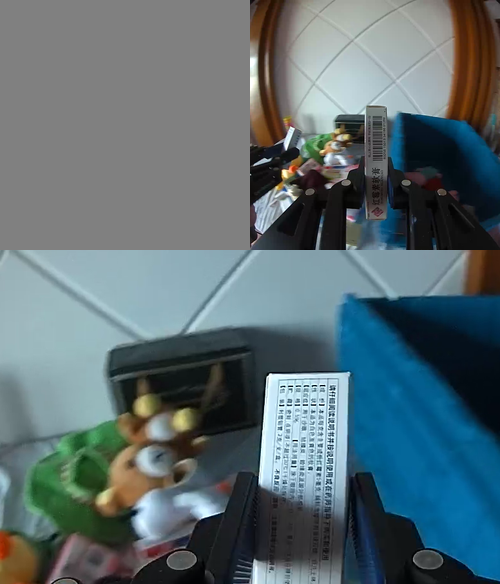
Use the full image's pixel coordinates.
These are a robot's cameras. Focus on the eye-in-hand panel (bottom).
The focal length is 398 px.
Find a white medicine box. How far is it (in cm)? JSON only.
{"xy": [302, 495], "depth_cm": 10.8}
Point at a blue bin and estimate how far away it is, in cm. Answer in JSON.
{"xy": [475, 430], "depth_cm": 29.1}
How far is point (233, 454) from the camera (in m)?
0.730
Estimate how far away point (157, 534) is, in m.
0.445
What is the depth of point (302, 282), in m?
0.846
